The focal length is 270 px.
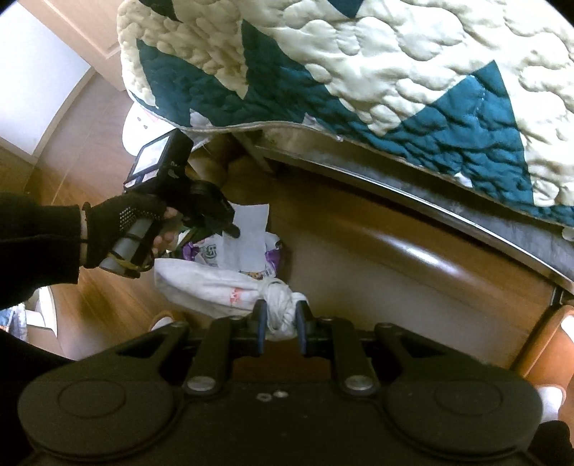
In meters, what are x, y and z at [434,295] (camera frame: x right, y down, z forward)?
(0.216, 0.074, 0.336)

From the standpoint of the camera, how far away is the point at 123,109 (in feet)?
2.816

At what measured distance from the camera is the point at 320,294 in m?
0.402

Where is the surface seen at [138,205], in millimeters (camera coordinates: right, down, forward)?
(-144, -39, 234)

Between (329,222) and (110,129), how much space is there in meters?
0.993

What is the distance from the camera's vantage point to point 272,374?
1.266 ft

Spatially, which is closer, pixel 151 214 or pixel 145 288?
pixel 151 214

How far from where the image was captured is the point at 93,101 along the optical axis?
3.680ft

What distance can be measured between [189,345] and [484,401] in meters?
0.088

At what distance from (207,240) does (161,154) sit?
0.733 feet

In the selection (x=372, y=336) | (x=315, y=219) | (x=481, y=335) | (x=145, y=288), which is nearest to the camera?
(x=372, y=336)

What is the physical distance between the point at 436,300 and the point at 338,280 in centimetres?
15.4

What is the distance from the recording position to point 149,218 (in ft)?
0.805

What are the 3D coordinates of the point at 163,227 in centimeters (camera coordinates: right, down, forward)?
(-13.2, -1.9, 27.0)

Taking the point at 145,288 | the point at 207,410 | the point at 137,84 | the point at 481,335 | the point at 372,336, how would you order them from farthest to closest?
1. the point at 145,288
2. the point at 481,335
3. the point at 137,84
4. the point at 372,336
5. the point at 207,410

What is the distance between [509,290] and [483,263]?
0.061 metres

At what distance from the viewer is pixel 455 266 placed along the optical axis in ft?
1.083

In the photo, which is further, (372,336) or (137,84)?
(137,84)

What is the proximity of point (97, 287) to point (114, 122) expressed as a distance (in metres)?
0.696

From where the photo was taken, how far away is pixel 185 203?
0.287 metres

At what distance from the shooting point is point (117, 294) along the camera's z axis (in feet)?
1.882

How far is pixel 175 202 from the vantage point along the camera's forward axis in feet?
0.902

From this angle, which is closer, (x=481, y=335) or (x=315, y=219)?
(x=481, y=335)
